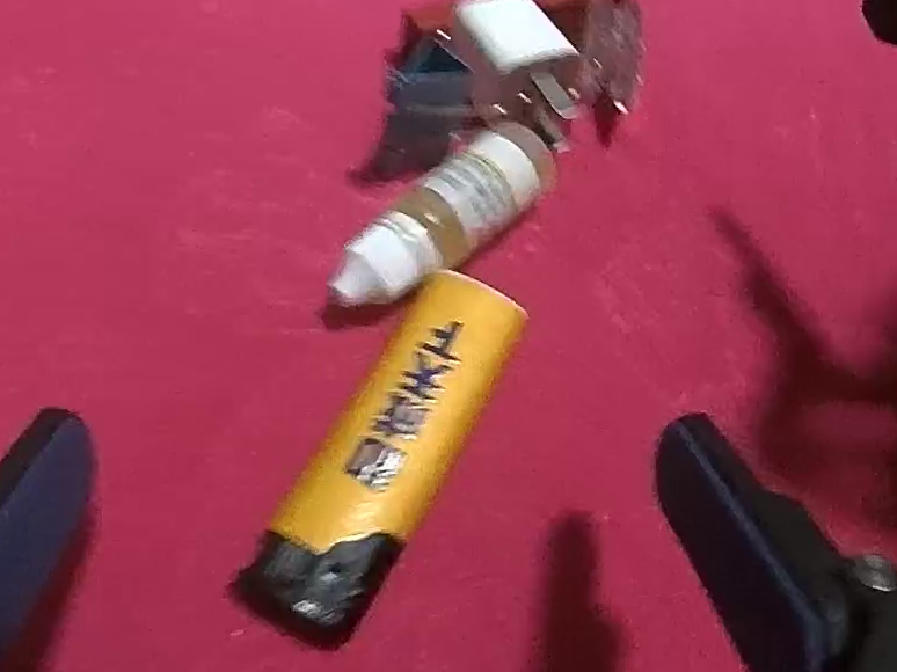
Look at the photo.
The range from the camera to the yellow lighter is 12.6 cm.
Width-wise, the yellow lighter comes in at 2.3 cm.
